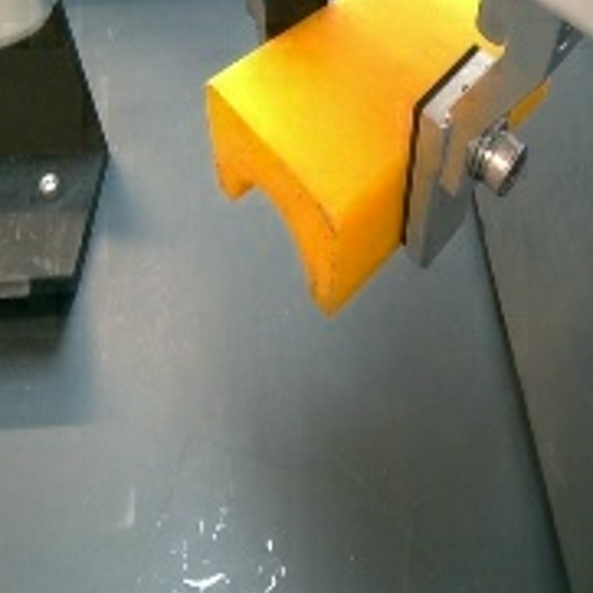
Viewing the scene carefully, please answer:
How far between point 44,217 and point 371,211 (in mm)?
218

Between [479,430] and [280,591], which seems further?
[479,430]

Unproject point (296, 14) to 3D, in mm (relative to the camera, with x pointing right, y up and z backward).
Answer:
(0, 62, -146)

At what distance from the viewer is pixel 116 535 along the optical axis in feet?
0.669

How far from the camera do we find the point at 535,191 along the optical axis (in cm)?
23.3

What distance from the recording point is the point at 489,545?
7.56 inches

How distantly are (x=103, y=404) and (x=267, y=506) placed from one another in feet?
0.266

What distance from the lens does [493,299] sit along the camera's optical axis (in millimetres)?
243

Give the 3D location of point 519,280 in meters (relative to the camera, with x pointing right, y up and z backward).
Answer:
(0.102, 0.006, -0.227)

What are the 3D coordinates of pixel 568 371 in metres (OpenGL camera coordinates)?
(0.108, -0.023, -0.196)

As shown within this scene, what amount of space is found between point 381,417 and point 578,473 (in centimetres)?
7.7

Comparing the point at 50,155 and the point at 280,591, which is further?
the point at 50,155

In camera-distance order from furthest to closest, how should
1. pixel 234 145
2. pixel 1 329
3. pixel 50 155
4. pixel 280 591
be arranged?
pixel 50 155 > pixel 1 329 > pixel 280 591 > pixel 234 145

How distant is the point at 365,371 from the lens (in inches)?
9.04

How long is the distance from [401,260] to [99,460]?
0.504 feet

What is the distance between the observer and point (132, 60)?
0.352 m

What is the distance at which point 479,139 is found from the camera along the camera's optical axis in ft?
0.356

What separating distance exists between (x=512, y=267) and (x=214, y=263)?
0.146 metres

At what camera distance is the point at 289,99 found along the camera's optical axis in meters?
0.128

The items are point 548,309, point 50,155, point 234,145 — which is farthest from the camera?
point 50,155

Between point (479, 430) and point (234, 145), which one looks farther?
point (479, 430)

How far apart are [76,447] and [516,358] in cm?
18.9

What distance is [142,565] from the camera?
0.651ft
